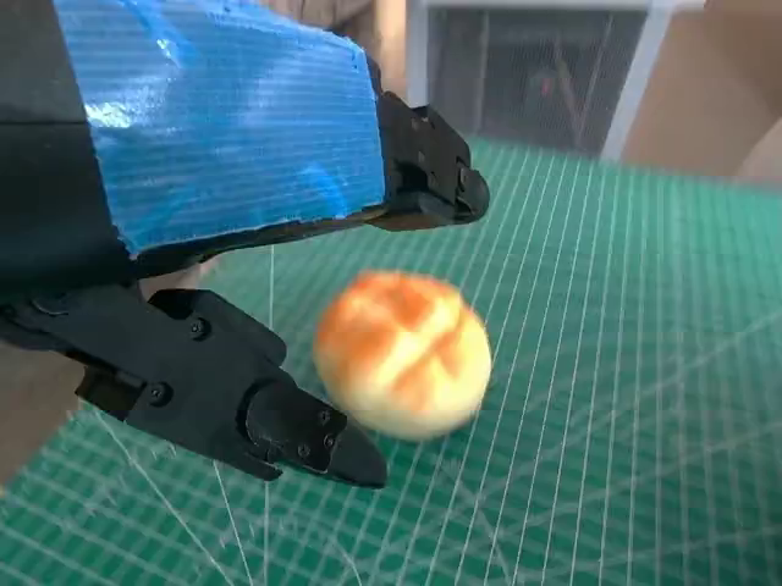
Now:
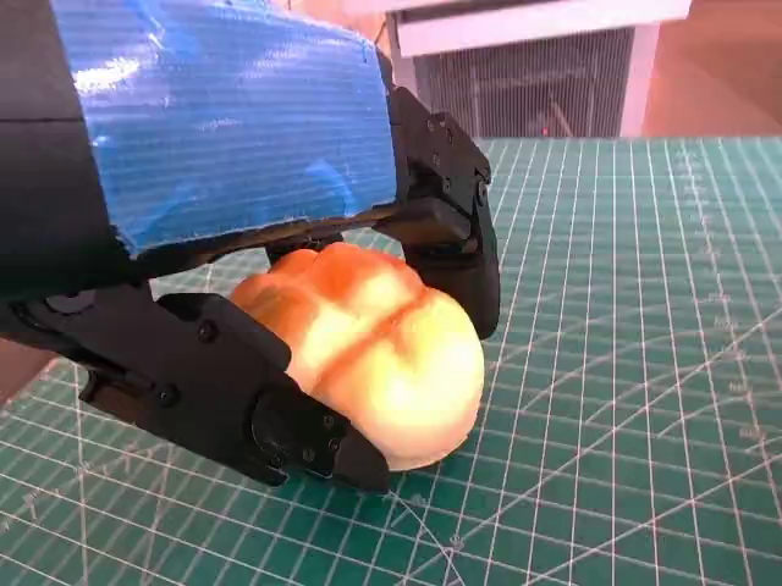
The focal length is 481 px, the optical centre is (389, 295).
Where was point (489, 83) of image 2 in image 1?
[498, 32]
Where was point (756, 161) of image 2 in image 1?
[727, 211]
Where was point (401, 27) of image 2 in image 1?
out of view
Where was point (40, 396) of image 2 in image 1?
hidden
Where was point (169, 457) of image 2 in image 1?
hidden
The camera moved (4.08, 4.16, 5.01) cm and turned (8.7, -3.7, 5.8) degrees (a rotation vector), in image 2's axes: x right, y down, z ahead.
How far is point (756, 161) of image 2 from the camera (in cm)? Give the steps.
Same point in image 1: (727, 211)
Lens distortion: small
Without the rotation = (727, 211) rotated by (-8.7, 3.7, -5.8) degrees = (761, 246)
Parallax in y = 246 − 161 = 85 px
Pixels from centre = 246 − 295 = -49 px
Depth = (focal length × move down − pixels from centre × move ahead) / parallax = (481 × 4.16 − (-49) × 5.01) / 85 = (2000.96 − (-245.49)) / 85 = 2246.45 / 85 = 26.4 cm
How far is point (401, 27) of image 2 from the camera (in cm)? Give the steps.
Same point in image 1: out of view, so can't triangulate
Estimated depth ≈ 88.9 cm
